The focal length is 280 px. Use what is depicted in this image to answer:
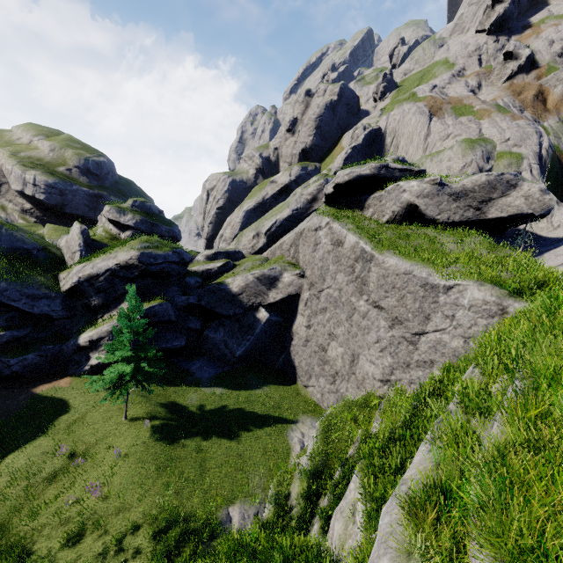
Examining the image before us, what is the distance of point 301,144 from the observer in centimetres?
6353

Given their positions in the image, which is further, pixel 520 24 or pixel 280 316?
pixel 520 24

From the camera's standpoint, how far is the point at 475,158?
34.8m

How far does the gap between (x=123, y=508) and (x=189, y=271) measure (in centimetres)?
1998

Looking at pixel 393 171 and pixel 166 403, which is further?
pixel 393 171

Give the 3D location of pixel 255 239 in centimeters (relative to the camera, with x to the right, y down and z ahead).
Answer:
(-382, -615, 4141)

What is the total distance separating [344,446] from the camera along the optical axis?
1614 cm

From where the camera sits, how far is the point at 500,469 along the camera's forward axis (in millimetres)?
4477

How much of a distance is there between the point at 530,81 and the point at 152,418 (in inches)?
2922

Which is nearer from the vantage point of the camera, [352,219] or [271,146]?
[352,219]

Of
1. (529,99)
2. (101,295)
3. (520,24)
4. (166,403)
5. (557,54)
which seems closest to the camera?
(166,403)

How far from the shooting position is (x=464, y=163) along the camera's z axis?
1366 inches

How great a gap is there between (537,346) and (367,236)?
62.8 ft

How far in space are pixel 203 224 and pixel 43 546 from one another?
62.0m

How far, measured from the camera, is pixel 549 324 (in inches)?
250

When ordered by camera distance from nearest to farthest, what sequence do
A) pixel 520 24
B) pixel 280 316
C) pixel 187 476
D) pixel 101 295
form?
pixel 187 476
pixel 101 295
pixel 280 316
pixel 520 24

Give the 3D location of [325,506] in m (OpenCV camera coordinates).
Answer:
(2.05, 10.37, 12.99)

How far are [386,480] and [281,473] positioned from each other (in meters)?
8.07

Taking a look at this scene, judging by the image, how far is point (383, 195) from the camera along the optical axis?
26.6 meters

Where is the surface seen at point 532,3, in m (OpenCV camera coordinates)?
(58.16, -64.47, 65.19)

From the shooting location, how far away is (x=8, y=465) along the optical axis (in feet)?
62.5

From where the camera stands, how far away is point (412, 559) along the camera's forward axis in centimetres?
475

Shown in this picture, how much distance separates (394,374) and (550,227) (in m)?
25.9
